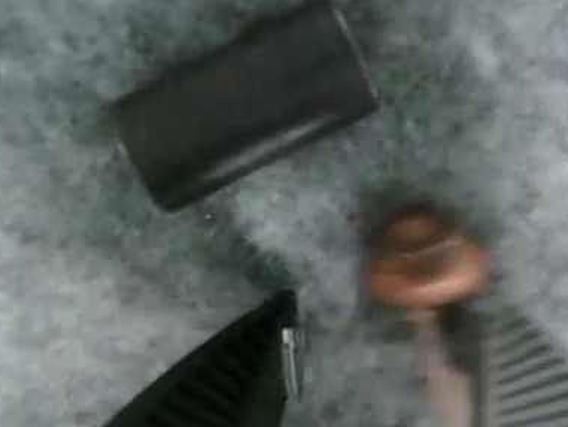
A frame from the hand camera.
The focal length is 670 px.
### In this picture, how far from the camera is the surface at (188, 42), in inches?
3.8

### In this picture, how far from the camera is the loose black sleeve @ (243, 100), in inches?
3.5

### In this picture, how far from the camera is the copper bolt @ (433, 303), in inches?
4.2

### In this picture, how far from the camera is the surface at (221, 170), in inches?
3.6

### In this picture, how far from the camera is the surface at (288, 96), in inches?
3.5

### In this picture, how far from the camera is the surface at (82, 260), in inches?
4.3

